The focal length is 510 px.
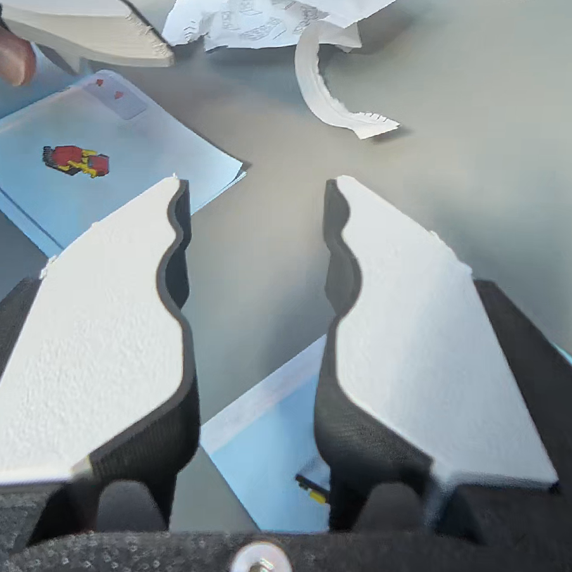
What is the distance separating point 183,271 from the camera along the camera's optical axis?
0.106 metres

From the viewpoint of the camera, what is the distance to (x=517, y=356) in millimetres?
82

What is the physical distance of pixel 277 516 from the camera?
175 millimetres

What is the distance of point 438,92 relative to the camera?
32.1 centimetres

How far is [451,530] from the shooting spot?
0.229 ft

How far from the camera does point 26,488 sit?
0.062m

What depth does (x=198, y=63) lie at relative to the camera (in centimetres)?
32.0

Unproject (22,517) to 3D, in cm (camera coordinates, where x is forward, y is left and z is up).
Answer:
(6.0, 3.0, -2.5)

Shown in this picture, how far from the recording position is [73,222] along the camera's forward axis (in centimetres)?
23.6

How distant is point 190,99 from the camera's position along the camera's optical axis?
0.979 ft
